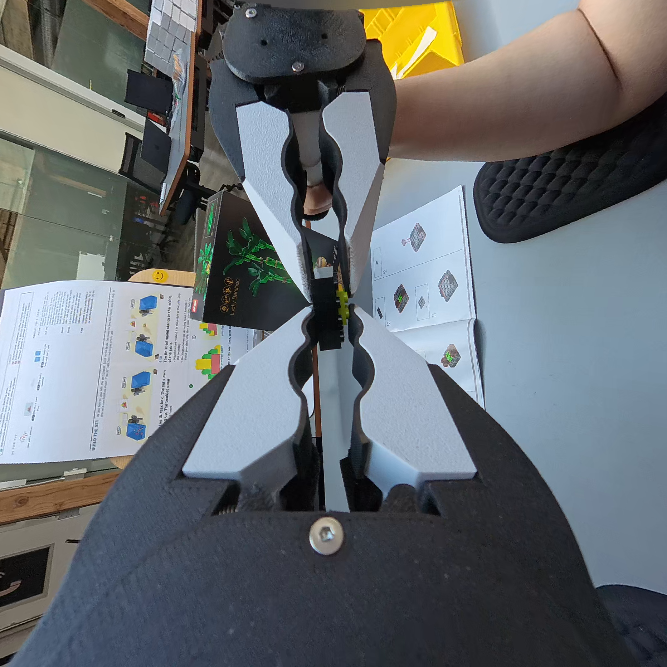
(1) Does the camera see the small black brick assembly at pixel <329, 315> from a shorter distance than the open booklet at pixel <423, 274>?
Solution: yes
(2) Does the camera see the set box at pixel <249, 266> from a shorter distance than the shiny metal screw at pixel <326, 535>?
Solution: no
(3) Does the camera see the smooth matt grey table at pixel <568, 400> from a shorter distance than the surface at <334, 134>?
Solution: no
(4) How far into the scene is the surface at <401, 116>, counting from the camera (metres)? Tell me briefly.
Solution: In camera coordinates, the surface at <401, 116> has a depth of 0.244 metres.
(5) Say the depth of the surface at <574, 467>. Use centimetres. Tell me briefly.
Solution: From the viewpoint of this photo, the surface at <574, 467> is 28.9 centimetres away.
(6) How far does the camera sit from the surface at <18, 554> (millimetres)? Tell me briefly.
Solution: The depth of the surface at <18, 554> is 2973 millimetres.
